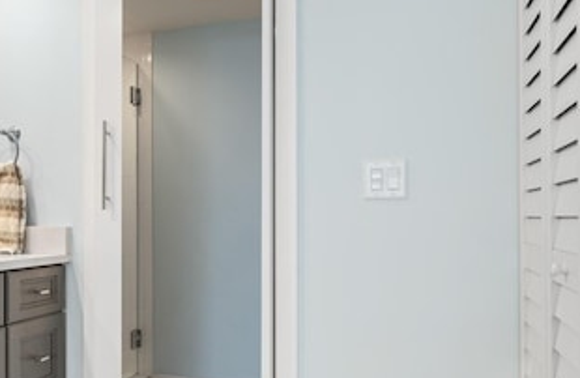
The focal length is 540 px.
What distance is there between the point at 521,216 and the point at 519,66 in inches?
16.4

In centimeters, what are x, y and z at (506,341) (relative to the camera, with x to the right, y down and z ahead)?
(60, 44, 162)

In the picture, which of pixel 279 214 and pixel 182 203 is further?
pixel 182 203

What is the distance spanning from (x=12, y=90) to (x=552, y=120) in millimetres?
1899

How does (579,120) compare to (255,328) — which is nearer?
(579,120)

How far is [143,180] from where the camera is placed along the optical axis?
124 inches

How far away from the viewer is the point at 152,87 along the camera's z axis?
316cm

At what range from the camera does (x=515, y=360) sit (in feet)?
5.26

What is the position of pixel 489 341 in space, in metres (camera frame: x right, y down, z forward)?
(0.56, 0.44, 1.62)

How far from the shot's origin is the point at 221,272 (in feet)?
10.0

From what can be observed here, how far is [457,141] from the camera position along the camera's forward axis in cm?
168

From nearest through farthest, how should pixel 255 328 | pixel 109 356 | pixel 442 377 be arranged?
pixel 442 377, pixel 109 356, pixel 255 328

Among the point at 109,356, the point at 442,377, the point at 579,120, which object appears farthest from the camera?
the point at 109,356

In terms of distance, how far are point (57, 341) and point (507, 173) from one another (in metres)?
1.62

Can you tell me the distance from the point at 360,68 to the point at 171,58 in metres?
1.70

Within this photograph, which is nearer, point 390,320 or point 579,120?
point 579,120

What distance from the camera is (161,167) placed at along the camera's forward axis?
3139mm

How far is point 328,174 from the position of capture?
1.76m

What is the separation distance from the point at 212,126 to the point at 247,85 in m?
0.30

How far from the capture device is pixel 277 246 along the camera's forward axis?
5.83ft

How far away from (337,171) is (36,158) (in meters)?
1.19

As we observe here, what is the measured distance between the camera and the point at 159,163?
10.3 feet

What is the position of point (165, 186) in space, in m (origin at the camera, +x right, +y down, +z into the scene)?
(-0.74, -0.01, 3.13)
